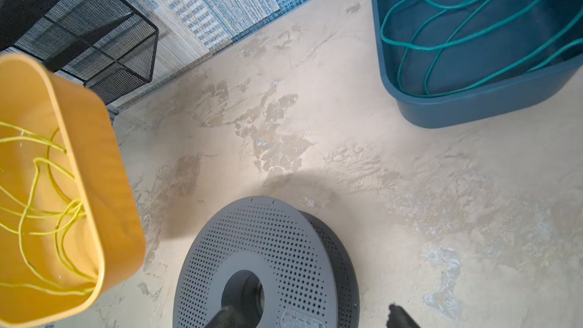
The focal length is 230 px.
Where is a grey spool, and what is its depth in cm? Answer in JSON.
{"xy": [269, 263], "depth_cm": 21.9}
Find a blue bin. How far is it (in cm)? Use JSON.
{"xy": [469, 60], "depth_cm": 24.7}
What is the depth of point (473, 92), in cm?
17.7
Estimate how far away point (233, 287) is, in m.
0.24
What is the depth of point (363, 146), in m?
0.28
